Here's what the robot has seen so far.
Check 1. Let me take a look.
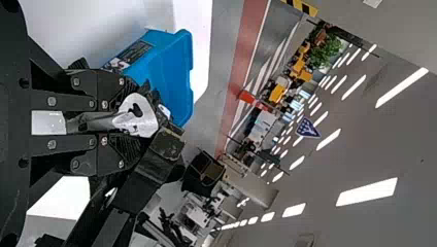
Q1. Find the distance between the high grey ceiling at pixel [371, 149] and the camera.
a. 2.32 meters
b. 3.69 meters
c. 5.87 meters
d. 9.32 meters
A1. b.

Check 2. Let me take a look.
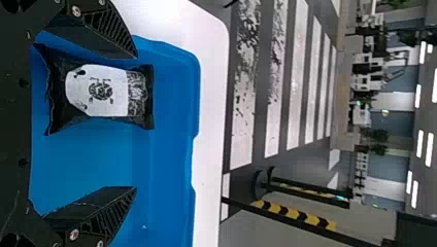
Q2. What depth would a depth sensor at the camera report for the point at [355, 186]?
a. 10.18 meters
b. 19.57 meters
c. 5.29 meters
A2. a.

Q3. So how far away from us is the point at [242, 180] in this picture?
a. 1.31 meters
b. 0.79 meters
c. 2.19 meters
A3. c.

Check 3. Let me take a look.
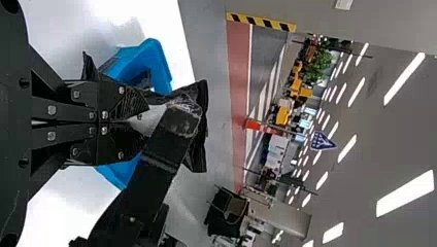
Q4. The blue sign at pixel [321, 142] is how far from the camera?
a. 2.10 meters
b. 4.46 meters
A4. b.

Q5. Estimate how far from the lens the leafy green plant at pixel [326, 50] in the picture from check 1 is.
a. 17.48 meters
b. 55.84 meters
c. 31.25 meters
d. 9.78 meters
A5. d.

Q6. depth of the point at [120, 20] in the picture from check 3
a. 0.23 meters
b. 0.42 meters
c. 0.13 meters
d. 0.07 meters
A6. b.

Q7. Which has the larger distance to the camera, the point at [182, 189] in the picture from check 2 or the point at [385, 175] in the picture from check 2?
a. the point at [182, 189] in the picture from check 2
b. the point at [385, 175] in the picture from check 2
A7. b.

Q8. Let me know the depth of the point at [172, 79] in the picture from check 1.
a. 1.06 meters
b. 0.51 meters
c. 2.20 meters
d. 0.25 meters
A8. b.

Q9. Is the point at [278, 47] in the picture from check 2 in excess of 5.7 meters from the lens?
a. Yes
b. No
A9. b.

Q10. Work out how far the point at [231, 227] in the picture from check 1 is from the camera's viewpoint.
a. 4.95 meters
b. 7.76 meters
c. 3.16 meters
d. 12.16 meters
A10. b.

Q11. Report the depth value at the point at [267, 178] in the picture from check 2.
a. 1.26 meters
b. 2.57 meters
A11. b.

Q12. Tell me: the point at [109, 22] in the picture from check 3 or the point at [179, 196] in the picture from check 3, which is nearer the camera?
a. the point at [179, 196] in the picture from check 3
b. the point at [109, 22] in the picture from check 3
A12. b.

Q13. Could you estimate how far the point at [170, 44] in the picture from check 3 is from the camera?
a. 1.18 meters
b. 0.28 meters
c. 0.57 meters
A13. c.

